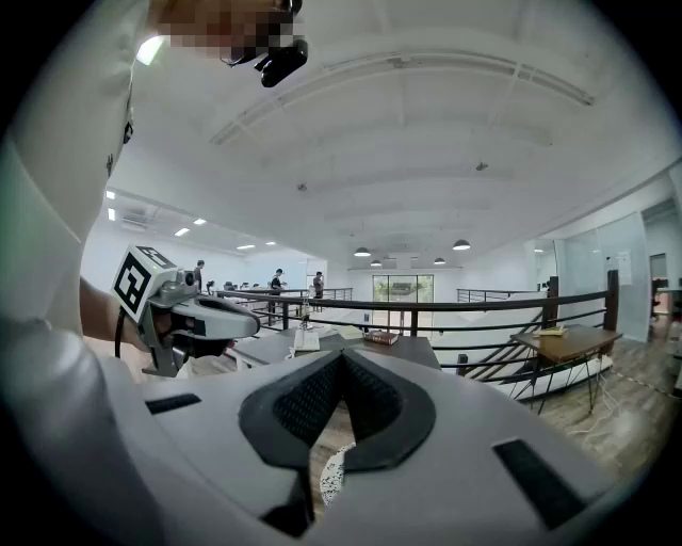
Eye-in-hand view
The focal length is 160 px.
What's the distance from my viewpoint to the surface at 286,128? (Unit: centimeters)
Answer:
203 cm or so.
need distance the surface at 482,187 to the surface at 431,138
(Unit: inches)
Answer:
That's roughly 85 in.
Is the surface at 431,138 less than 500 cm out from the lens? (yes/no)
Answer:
Yes.
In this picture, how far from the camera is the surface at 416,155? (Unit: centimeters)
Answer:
Looks like 258 cm.
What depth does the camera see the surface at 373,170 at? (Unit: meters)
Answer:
Roughly 3.18 m.
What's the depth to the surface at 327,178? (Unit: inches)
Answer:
Maybe 138 in.
